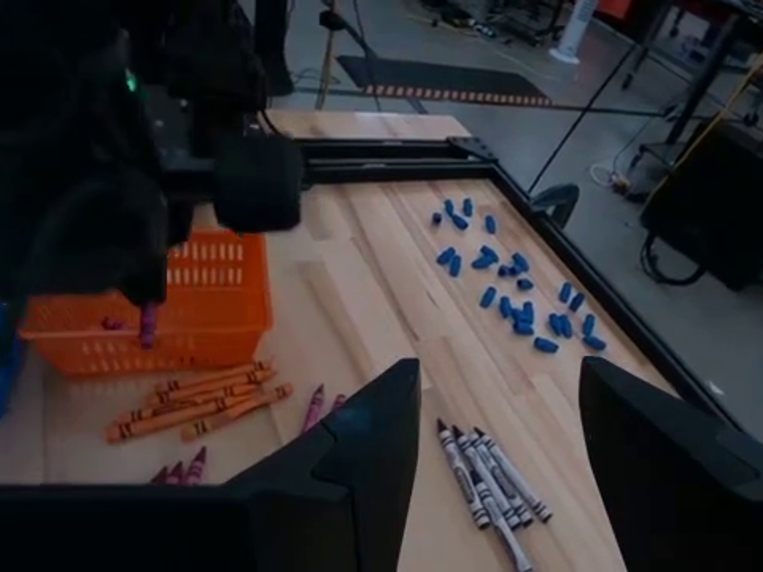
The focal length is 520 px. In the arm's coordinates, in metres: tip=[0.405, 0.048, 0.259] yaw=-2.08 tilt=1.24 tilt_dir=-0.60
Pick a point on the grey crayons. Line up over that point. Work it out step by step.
Grey crayons: pixel (482, 467)
Where the gripper would land: below the picture
Error right in the picture: about 0.084 m
Error up in the picture: about 0.143 m
Picture right, in the arm's axes = (cos(yaw), sin(yaw)) = (cos(-2.08), sin(-2.08)) = (-0.487, -0.873)
Picture up, in the arm's axes = (-sin(yaw), cos(yaw)) = (0.873, -0.487)
Move = error right * picture right + error up * picture up = 0.084 * (-0.487, -0.873) + 0.143 * (0.873, -0.487) = (0.084, -0.143) m
Goal = tip + move = (0.405, 0.048) + (0.084, -0.143) = (0.489, -0.095) m
Length of the move = sqrt(0.084^2 + (-0.143)^2) = 0.166 m
Lined up to begin with (within 0.02 m)? 0.166 >= 0.02, so no
